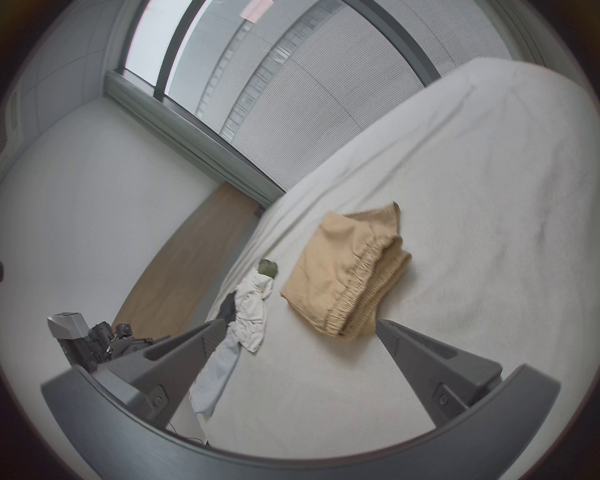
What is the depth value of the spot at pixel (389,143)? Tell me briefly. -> In camera coordinates, the spot at pixel (389,143) has a depth of 17.7 in.
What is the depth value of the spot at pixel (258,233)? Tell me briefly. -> In camera coordinates, the spot at pixel (258,233) has a depth of 43.8 in.
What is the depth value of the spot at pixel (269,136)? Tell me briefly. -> In camera coordinates, the spot at pixel (269,136) has a depth of 43.2 in.
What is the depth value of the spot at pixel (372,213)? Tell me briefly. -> In camera coordinates, the spot at pixel (372,213) has a depth of 12.6 in.
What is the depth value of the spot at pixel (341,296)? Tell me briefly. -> In camera coordinates, the spot at pixel (341,296) has a depth of 8.0 in.
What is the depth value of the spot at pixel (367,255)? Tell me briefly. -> In camera coordinates, the spot at pixel (367,255) has a depth of 8.1 in.
